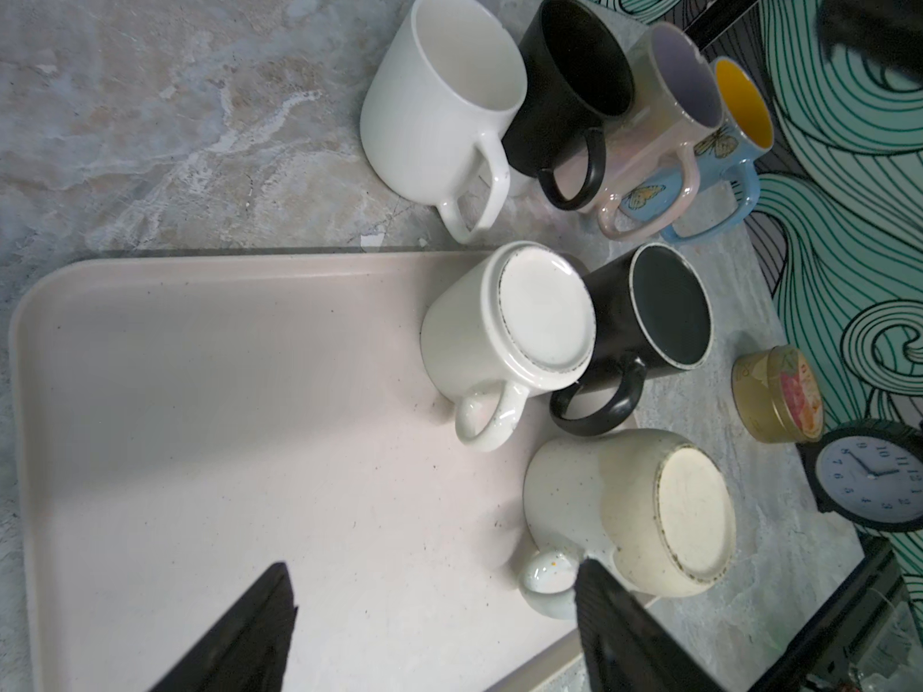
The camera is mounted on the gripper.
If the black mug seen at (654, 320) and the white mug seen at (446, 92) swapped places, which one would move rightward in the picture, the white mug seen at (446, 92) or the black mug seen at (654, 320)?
the white mug
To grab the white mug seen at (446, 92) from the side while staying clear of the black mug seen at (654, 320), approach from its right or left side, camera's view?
left
